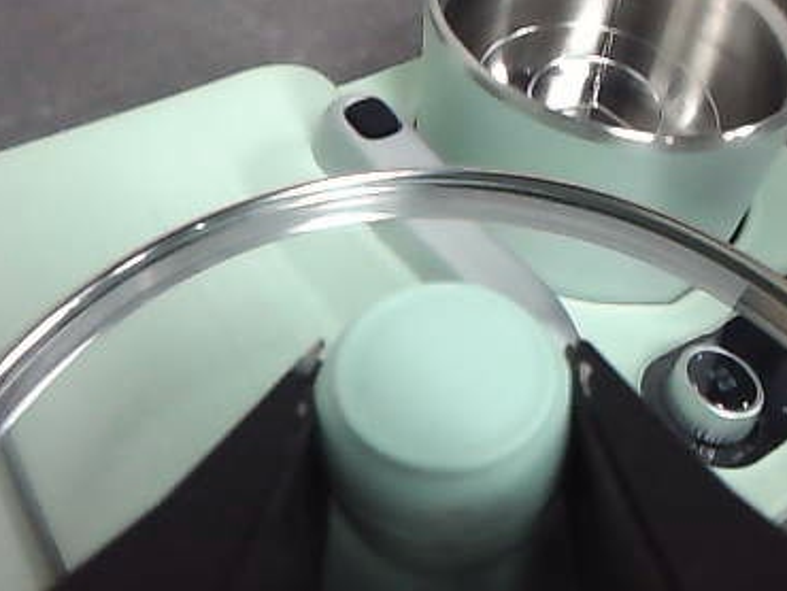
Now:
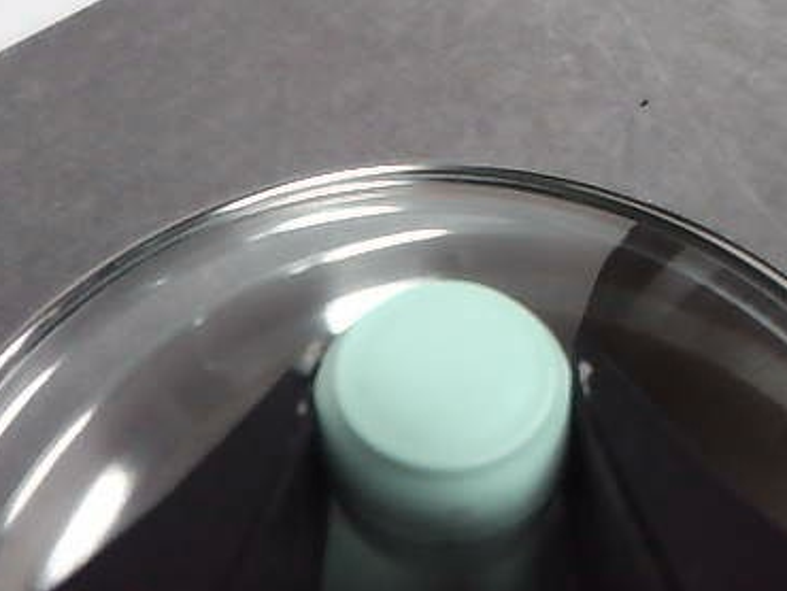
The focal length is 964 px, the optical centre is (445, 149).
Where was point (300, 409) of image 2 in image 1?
on the gripper
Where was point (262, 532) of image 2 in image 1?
on the gripper
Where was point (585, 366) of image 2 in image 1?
on the gripper
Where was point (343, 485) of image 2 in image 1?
on the gripper
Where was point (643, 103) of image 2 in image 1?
out of view
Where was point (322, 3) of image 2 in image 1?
out of view
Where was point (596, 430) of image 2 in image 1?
on the gripper
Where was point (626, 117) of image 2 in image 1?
out of view
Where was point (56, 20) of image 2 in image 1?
out of view
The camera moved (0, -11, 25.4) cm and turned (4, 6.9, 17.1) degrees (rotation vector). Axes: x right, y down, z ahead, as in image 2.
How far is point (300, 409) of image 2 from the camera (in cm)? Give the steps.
In image 1: it moves with the camera, so can't triangulate
Estimated depth ≈ 10.3 cm
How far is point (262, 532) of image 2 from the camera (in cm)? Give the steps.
In image 1: it moves with the camera, so can't triangulate
Estimated depth ≈ 8.4 cm
